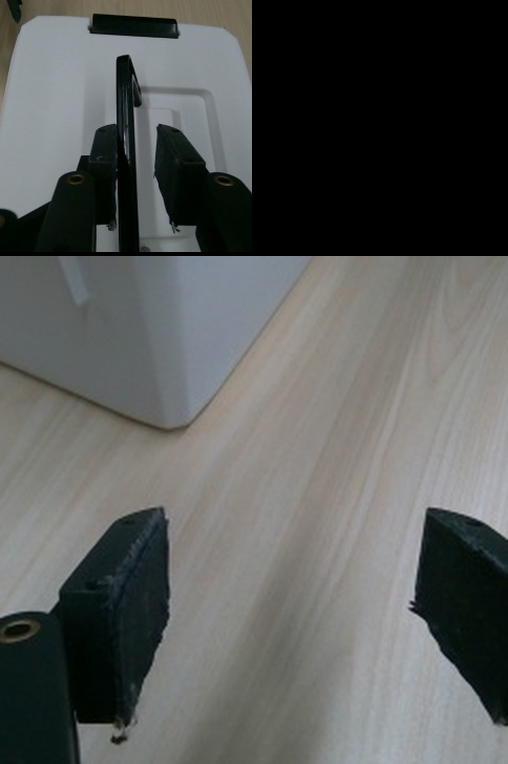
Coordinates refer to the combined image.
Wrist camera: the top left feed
Q1. How long does the black latch seen at (x=133, y=25) measure from end to end in cm? A rough figure will do. Leave out the unit.
A1. 7

